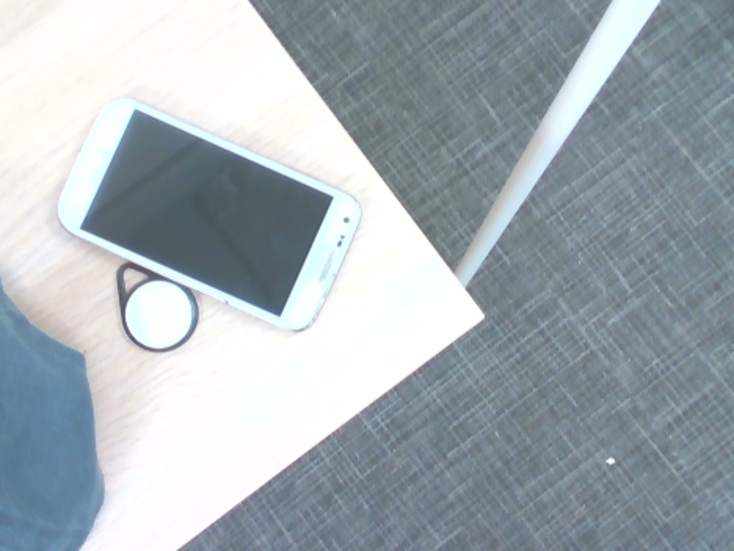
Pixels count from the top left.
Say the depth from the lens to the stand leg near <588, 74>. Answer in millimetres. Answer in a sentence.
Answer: The distance between the lens and the stand leg near <588, 74> is 650 millimetres.
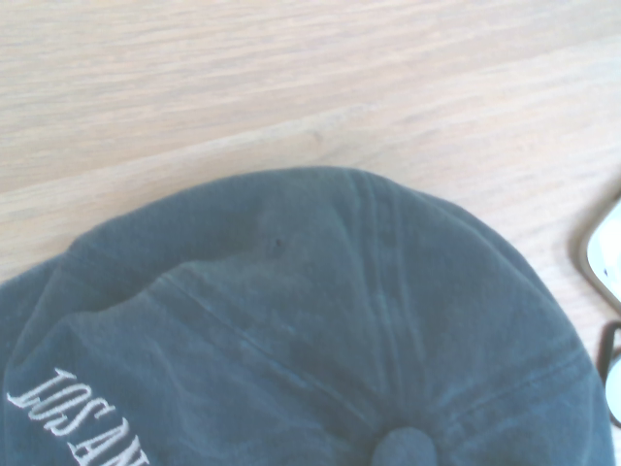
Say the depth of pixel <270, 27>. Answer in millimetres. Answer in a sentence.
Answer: The distance between the lens and pixel <270, 27> is 237 millimetres.
